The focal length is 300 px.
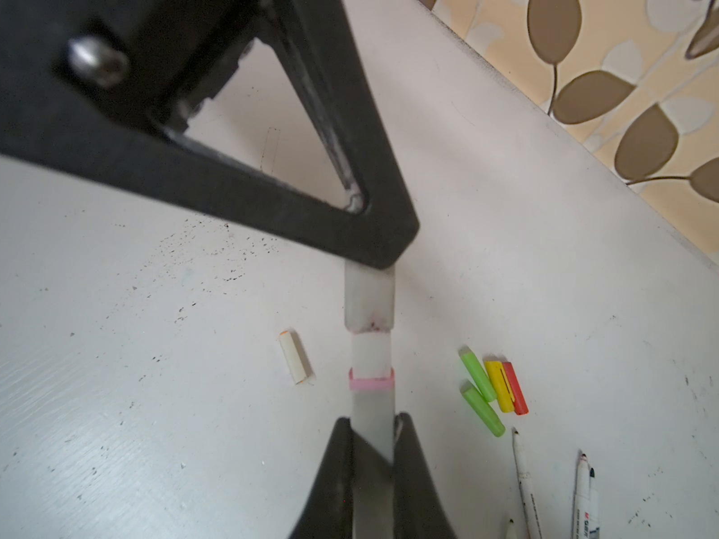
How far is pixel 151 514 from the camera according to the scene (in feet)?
0.631

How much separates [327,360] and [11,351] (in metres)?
0.206

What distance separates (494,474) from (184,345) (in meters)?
0.259

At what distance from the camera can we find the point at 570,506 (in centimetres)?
24.6

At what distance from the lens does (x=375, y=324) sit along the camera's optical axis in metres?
0.083

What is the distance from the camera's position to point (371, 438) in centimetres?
8.2

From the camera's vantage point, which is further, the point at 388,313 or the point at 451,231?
the point at 451,231

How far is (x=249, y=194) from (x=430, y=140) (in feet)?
1.199

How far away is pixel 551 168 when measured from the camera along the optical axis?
16.31 inches

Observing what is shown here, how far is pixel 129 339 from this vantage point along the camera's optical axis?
0.737 feet

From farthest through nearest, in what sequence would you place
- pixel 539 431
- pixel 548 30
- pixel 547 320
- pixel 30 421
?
pixel 548 30
pixel 547 320
pixel 539 431
pixel 30 421

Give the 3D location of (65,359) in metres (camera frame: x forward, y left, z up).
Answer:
(0.213, 0.197, -0.056)

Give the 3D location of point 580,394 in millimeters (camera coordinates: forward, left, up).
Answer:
(287, -214, -113)

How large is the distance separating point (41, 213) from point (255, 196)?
0.963 feet

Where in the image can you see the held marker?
(372, 420)

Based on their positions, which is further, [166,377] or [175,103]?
[166,377]

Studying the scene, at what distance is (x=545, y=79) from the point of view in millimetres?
469

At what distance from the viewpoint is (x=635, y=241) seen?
396 mm
